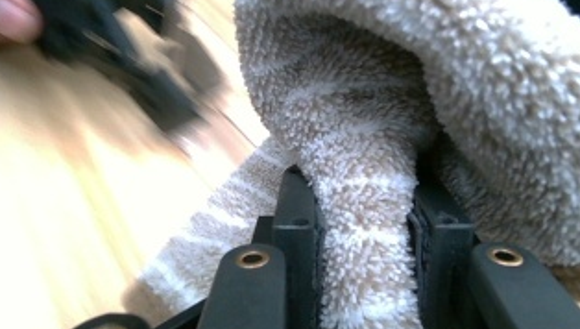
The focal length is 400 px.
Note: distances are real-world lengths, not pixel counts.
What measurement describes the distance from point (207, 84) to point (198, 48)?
0.023 metres

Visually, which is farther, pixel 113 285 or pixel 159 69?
pixel 159 69

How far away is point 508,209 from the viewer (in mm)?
80

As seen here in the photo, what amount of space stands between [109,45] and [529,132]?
0.183 m

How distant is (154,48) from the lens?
0.294 meters

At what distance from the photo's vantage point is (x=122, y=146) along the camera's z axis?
0.746 ft

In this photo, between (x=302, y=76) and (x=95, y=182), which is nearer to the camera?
(x=302, y=76)

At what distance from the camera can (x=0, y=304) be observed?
161 mm

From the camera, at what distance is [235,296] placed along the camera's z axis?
61mm

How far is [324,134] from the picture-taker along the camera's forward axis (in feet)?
0.290

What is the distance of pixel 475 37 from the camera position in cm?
6.5

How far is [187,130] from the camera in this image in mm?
243

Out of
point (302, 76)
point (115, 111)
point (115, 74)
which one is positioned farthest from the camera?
point (115, 111)

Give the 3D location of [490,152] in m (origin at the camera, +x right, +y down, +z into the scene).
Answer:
(0.039, -0.002, 0.075)

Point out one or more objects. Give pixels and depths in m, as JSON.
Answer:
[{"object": "cloth", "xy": [447, 61], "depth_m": 0.069}]

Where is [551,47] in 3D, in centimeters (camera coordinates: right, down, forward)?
(4.3, -1.9, 6.2)

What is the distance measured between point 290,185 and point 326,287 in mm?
24

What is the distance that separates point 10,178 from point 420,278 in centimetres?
19.5
